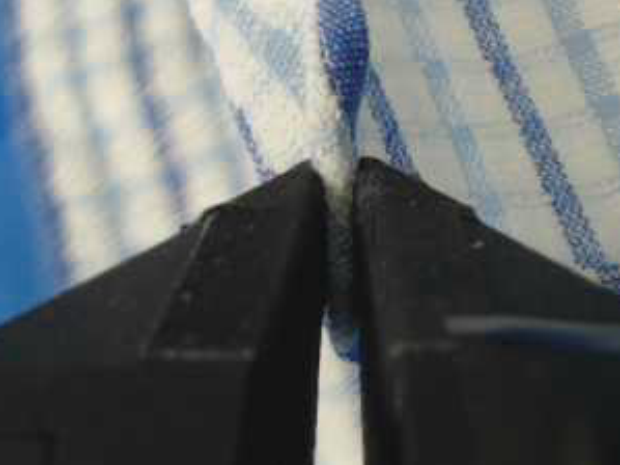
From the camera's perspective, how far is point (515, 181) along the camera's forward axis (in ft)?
0.79

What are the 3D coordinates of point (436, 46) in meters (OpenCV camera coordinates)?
(0.024, -0.035, 0.252)

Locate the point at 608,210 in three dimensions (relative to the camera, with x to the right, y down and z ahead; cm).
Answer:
(5.2, -0.4, 23.2)

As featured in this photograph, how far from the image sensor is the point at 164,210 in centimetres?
26.3

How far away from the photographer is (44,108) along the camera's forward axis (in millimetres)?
279

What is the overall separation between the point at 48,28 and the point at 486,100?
0.10 metres

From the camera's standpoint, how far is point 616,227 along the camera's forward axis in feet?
0.76

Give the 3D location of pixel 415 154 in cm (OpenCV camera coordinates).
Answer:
(1.9, -1.4, 24.6)

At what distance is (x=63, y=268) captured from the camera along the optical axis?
0.27m

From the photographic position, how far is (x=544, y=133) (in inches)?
9.45

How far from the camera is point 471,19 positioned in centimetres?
25.1

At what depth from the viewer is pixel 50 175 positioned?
275 millimetres

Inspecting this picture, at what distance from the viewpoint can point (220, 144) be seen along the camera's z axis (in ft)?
0.86
